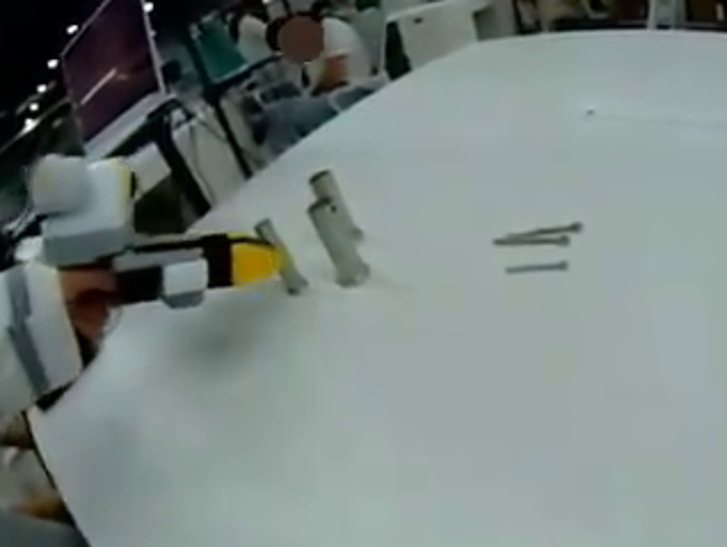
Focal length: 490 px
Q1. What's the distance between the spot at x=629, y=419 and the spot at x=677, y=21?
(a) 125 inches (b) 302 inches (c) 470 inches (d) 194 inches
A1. d

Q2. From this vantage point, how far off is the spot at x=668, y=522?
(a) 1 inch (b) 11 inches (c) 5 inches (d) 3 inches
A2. c

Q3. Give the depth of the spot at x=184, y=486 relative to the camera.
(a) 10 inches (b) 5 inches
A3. a

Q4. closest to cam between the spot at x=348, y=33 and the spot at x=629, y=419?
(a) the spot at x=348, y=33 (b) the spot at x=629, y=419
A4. b

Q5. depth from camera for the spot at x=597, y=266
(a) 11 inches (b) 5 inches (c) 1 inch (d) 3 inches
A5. a

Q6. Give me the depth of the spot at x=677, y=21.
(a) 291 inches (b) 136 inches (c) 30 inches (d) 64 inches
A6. b

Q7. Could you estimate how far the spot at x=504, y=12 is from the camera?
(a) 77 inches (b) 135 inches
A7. b

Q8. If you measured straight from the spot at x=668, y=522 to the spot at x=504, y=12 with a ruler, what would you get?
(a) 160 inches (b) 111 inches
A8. a

